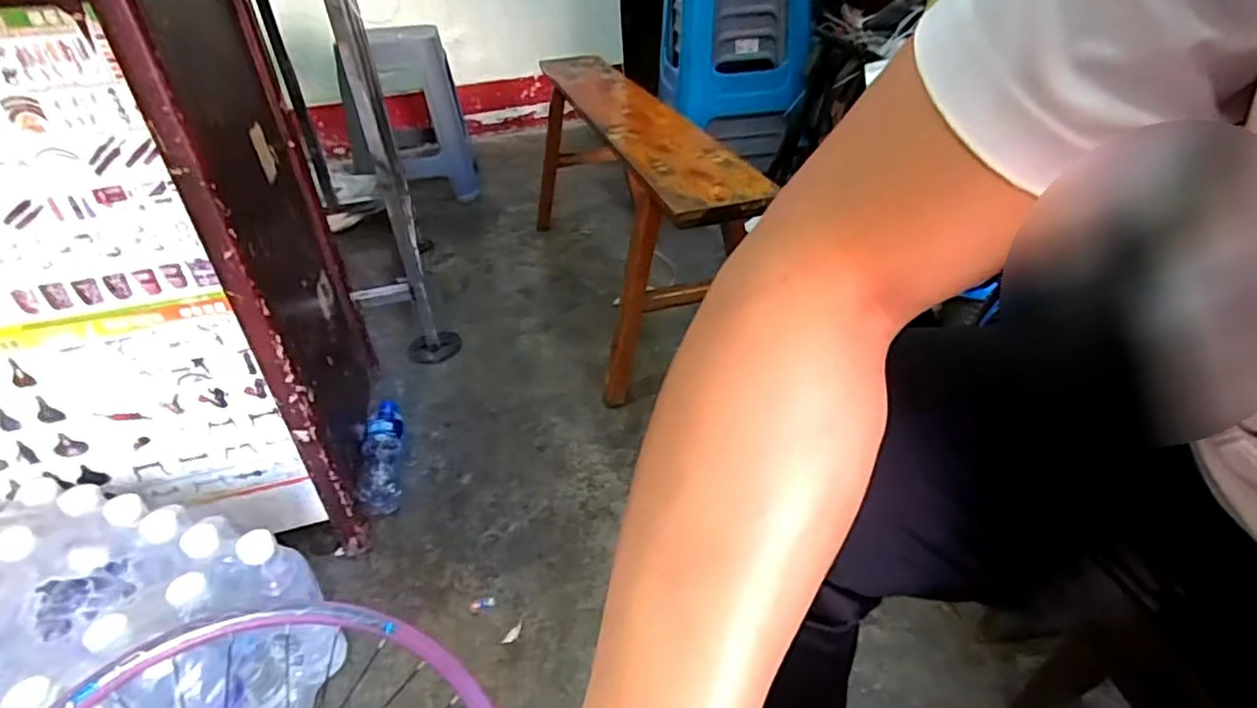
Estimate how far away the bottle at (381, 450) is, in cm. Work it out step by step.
Opposite edges: (385, 399), (378, 515)
Real size ≈ 18.2 cm
Apparent size = sqrt((385 - 378)^2 + (515 - 399)^2) = 116 px
Focal length ≈ 640 px
Distance from the camera = focal length * real size / apparent size = 640 * 18.2 / 116 = 100.4 cm
